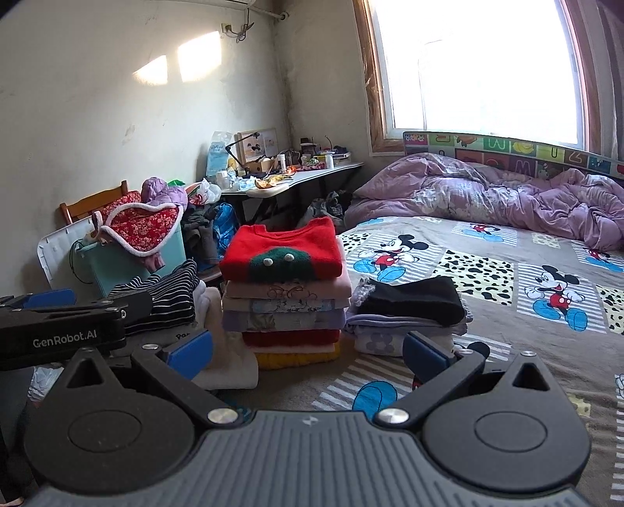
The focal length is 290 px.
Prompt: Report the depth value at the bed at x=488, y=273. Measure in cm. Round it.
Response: 82 centimetres

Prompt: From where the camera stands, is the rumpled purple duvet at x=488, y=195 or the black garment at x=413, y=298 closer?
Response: the black garment

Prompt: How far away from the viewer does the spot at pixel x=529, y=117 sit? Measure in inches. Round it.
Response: 46 inches

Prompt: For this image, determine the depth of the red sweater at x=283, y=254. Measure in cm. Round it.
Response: 46 centimetres

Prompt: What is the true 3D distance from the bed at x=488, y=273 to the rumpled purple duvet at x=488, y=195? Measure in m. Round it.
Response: 0.66 metres

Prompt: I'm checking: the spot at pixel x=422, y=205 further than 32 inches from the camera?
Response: yes

